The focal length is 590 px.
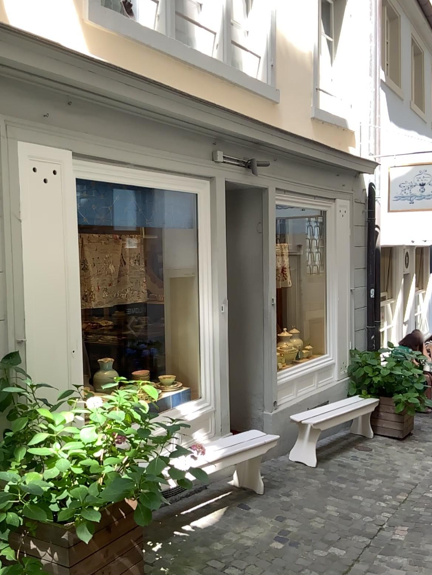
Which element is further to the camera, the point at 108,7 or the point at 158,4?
the point at 158,4

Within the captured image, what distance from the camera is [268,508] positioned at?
4.52 meters

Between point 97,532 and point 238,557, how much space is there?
114 centimetres

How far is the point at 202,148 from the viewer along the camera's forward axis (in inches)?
191

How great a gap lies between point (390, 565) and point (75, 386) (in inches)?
88.0

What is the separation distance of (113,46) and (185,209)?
4.62ft

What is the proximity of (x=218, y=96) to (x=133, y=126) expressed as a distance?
1.02 meters

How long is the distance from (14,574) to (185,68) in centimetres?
370

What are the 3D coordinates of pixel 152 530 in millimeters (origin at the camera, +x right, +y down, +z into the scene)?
(-415, 1588, 3845)

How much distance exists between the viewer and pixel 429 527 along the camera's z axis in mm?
4235

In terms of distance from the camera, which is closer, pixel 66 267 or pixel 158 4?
pixel 66 267

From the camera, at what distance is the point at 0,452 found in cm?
291

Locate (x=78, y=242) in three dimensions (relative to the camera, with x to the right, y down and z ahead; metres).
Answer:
(-0.90, -0.29, 3.87)

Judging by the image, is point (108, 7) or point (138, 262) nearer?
point (108, 7)

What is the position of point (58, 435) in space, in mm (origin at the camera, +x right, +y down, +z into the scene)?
(-744, 704, 2788)

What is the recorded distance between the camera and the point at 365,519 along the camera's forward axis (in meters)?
4.39

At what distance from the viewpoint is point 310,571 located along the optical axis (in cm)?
353

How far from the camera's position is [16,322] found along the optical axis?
3.36 m

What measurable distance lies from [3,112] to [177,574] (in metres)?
2.77

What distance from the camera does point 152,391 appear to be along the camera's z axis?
3179 mm

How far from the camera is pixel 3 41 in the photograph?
3047 millimetres
